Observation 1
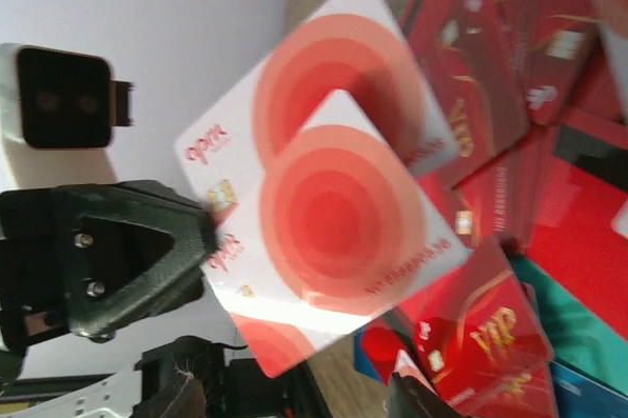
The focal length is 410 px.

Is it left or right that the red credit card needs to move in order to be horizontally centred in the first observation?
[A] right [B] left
[B] left
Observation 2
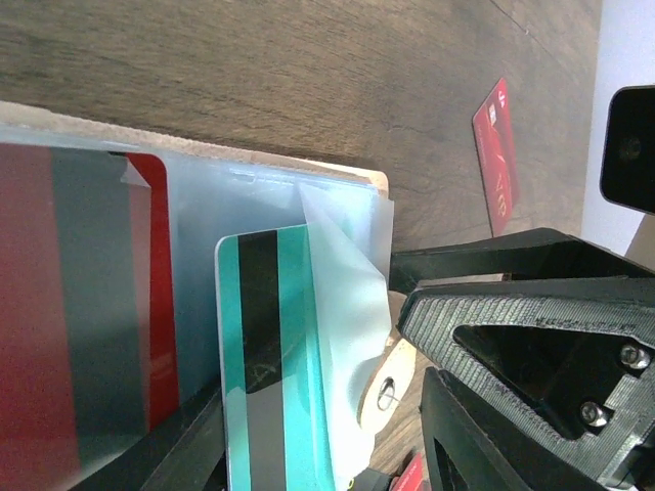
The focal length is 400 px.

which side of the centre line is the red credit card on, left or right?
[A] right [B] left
[A] right
